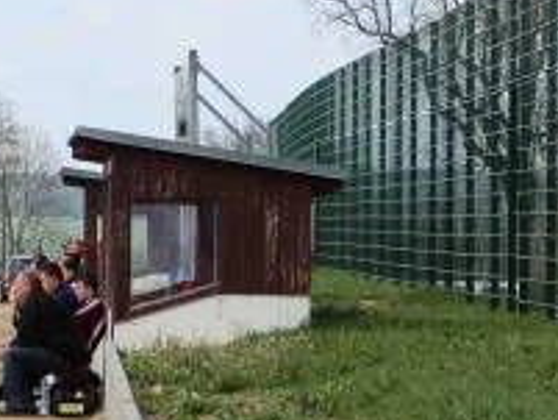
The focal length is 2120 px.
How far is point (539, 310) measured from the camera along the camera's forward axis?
23346 millimetres

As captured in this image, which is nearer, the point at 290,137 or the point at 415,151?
the point at 415,151

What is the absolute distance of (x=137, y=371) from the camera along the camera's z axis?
63.9 ft

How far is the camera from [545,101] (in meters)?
23.1

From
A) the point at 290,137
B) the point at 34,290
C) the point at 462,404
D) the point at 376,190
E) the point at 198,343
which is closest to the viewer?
the point at 462,404

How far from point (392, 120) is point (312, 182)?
616 cm

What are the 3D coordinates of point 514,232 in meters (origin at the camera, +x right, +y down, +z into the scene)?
(2.67, 0.25, 24.18)

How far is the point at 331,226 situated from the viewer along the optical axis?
43.6 m

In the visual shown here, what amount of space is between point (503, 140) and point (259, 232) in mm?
3268

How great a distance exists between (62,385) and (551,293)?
260 inches

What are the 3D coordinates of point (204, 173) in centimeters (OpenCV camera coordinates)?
(-92, -44, 2614)

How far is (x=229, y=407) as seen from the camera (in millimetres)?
14725

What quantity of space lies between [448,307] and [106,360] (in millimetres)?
8503

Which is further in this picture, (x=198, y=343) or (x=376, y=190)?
(x=376, y=190)

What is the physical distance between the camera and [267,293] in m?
25.9

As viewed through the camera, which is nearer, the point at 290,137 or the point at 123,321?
the point at 123,321

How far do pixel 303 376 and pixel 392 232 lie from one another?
17018mm

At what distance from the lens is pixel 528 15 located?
77.5ft

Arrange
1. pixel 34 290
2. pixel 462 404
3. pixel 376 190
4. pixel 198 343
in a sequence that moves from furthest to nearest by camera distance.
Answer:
1. pixel 376 190
2. pixel 198 343
3. pixel 34 290
4. pixel 462 404

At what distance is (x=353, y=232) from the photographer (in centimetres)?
3947

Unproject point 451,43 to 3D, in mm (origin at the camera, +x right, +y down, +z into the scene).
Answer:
(2269, -2198, 28103)

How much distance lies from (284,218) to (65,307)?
7926 millimetres

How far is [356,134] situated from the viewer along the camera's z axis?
37367mm
